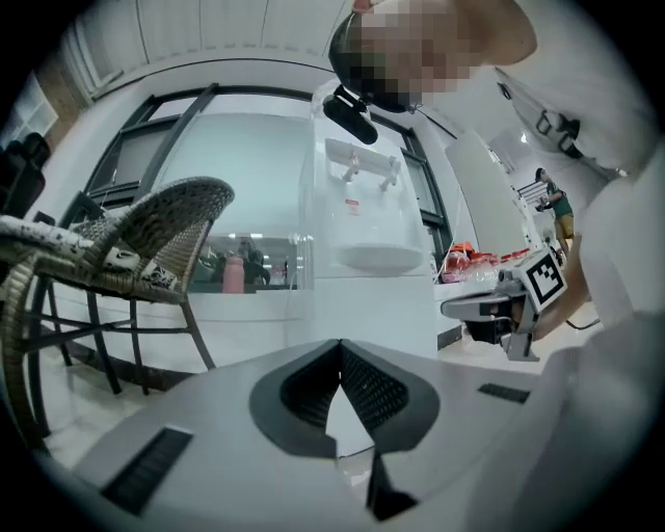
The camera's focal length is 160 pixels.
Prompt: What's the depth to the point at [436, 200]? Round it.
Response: About 146 cm

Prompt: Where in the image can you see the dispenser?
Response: [364, 207]

